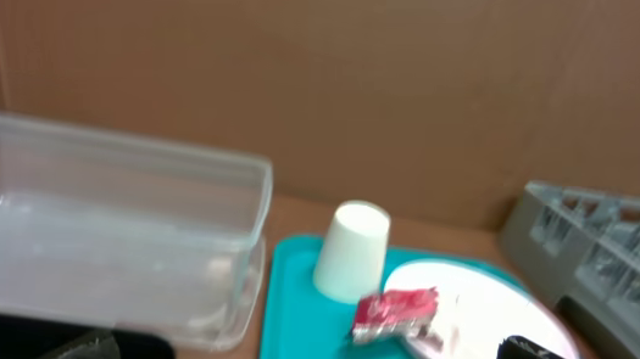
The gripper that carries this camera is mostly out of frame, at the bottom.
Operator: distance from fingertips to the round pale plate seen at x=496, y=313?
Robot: 15.4 inches
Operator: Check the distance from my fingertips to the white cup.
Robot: 12.0 inches
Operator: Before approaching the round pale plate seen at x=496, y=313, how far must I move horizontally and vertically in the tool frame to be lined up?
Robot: right by 7.9 inches, down by 8.3 inches
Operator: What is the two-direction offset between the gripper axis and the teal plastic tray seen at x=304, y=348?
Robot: left by 0.2 inches, down by 7.2 inches
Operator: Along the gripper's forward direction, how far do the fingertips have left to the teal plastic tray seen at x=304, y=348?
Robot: 7.2 inches
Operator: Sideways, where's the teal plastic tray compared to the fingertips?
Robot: left by 0.2 inches
